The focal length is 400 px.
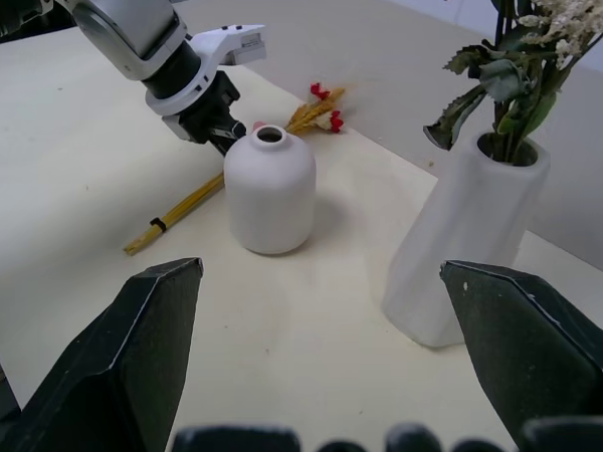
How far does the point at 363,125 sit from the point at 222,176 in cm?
18.5

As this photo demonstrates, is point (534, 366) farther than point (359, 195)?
No

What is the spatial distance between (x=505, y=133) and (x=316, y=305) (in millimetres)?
172

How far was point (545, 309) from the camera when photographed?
0.069 m

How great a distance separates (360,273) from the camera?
32.2 cm

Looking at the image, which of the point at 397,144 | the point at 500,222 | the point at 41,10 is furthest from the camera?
the point at 397,144

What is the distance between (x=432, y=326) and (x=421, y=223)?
0.072 m

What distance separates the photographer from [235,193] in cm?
30.1

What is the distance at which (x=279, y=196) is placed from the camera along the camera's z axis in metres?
0.289

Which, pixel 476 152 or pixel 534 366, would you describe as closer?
pixel 534 366

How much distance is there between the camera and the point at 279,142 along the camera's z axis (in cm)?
28.2

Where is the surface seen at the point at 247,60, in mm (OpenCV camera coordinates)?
(-47, -146, 351)

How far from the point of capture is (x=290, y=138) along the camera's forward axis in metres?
0.290

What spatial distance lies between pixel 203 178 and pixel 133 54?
0.463 feet

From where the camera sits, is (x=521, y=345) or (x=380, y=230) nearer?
(x=521, y=345)

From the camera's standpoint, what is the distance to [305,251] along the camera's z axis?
335 millimetres

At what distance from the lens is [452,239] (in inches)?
8.97

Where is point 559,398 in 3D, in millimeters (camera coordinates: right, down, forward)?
(41, 28, 64)

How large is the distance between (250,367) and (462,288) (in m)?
0.197

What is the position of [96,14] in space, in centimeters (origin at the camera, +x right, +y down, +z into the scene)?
(-13.2, -13.6, 25.2)

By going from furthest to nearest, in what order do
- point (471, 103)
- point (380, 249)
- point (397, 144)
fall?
point (397, 144) → point (380, 249) → point (471, 103)

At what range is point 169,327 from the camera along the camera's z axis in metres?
0.077

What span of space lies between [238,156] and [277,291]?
0.106 metres
